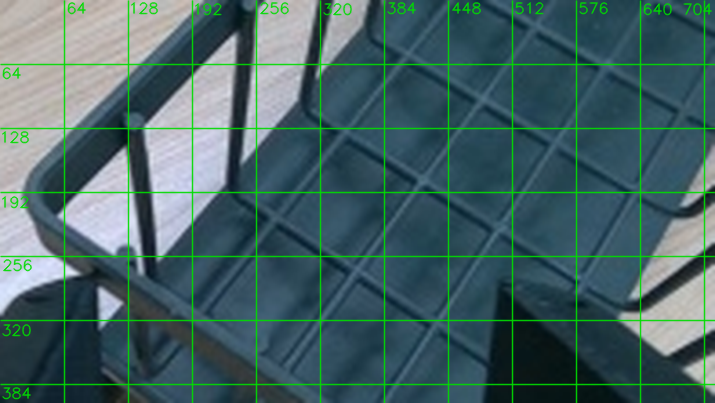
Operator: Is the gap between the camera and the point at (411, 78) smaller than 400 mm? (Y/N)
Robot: Y
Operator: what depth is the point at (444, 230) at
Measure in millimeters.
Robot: About 180 mm.
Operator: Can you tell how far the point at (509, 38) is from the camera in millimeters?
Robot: The depth is 212 mm.
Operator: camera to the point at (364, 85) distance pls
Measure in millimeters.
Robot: I'd say 195 mm.
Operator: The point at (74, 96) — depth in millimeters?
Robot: 224 mm from the camera.
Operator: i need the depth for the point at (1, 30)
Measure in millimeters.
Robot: About 231 mm from the camera.
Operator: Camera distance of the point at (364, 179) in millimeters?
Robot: 182 mm from the camera.
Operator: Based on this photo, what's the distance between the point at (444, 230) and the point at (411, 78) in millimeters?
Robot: It comes to 40 mm.
